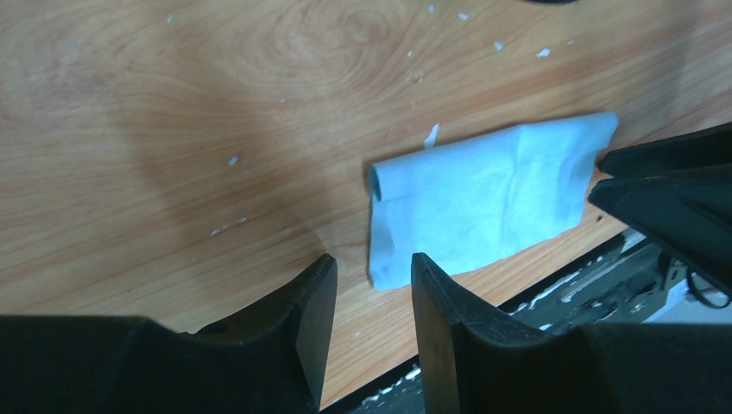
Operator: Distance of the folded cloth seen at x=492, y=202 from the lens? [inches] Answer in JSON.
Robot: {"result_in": 6.9}
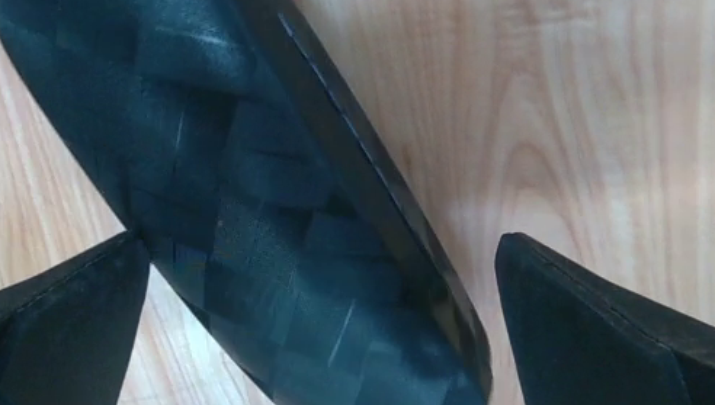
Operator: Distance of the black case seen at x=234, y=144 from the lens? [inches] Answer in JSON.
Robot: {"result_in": 5.0}
